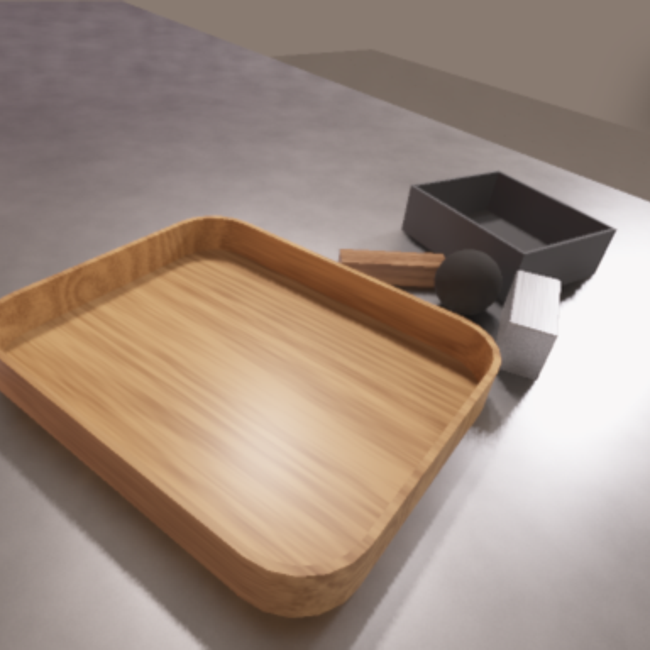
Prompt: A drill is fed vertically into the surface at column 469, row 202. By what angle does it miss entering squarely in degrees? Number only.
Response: 90

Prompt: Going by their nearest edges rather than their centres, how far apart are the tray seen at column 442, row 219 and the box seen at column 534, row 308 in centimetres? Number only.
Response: 1.3

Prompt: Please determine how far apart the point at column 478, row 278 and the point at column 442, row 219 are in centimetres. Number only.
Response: 9.4

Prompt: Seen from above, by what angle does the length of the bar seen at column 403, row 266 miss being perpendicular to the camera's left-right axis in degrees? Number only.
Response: 81

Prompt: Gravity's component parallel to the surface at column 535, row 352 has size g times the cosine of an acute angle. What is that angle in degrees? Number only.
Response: 0

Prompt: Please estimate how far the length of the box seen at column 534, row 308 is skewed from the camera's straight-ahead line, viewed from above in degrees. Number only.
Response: 15

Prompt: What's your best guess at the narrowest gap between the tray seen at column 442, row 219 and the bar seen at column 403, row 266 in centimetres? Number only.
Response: 2.0

